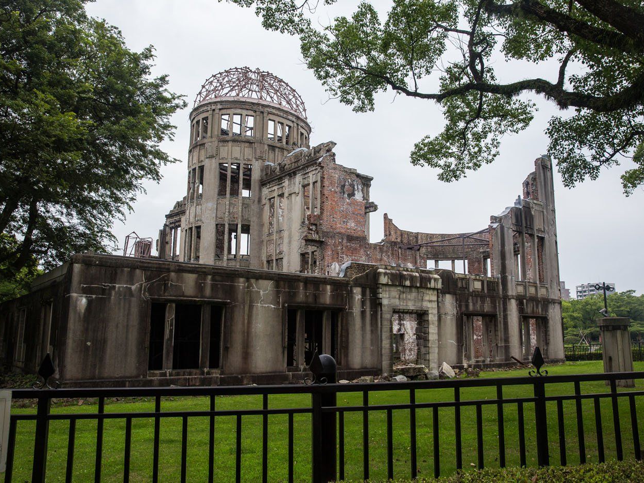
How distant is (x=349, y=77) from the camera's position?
1386 centimetres

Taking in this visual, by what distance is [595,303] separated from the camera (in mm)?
64548

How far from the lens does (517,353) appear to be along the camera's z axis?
24907mm

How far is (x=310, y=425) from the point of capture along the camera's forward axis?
9128 mm

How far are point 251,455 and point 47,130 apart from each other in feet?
41.6

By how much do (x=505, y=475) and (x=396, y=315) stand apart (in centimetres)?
1980

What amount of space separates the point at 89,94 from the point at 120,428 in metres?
13.0

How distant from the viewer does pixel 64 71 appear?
17.6 metres

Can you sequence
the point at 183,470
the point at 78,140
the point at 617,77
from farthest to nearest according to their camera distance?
the point at 78,140, the point at 617,77, the point at 183,470

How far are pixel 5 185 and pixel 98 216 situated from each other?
6.39 m

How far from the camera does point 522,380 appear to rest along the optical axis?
4.87 metres

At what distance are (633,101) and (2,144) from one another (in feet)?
55.7

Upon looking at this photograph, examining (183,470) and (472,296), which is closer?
(183,470)

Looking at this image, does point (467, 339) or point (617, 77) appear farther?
point (467, 339)

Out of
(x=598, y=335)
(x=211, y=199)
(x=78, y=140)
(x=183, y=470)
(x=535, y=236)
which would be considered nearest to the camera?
(x=183, y=470)

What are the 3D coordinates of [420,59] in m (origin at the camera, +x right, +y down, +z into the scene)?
(2.59, -4.80, 13.07)

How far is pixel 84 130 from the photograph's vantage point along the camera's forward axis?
16.3 metres

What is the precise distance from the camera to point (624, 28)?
754 cm

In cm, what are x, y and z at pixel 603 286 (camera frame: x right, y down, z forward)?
(1841, 295, 3221)

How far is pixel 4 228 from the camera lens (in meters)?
19.7

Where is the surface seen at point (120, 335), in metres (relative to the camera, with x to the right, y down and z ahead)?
(-5.38, 2.52, 13.32)

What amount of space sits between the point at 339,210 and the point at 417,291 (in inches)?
403

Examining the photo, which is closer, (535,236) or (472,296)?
(472,296)
